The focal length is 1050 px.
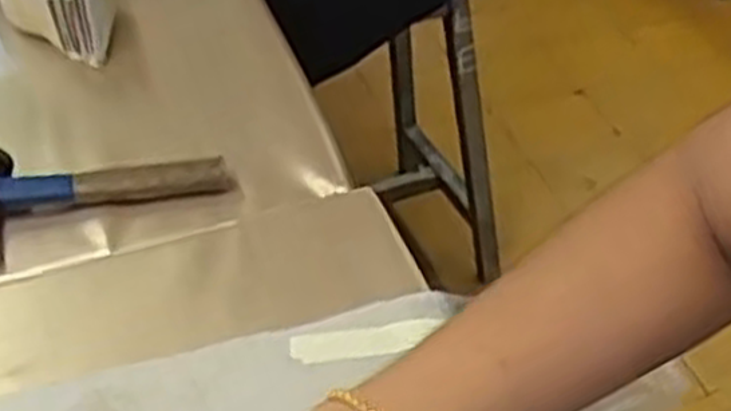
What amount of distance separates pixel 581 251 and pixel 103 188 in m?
0.344

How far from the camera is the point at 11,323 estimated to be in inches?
22.52

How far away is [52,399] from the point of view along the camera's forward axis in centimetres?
52.3

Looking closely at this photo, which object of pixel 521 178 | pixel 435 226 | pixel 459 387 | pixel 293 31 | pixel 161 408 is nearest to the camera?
pixel 459 387

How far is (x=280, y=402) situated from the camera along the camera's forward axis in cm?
53.2

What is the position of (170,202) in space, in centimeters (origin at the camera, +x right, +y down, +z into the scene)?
(-12.0, -0.2, 65.4)

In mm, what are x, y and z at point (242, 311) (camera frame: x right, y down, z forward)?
(-69, 60, 598)

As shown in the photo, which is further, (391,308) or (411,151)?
(411,151)

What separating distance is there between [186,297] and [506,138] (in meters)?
1.302

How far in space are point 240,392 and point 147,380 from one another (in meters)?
0.047

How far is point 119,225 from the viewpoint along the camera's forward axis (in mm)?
641

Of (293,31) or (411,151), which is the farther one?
(411,151)

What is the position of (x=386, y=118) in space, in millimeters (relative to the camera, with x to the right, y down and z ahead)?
(39, -163, 1968)

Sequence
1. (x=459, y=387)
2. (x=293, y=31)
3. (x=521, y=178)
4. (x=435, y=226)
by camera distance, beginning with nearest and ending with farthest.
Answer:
(x=459, y=387) < (x=293, y=31) < (x=435, y=226) < (x=521, y=178)

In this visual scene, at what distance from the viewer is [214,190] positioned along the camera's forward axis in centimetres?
66.5

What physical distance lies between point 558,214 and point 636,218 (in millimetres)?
1460

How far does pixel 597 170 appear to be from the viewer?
1923mm

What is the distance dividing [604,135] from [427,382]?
5.405 feet

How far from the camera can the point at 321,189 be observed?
662 millimetres

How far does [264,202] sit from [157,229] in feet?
0.217

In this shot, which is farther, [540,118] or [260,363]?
[540,118]

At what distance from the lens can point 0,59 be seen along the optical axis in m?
0.684

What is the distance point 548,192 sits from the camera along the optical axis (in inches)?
73.37
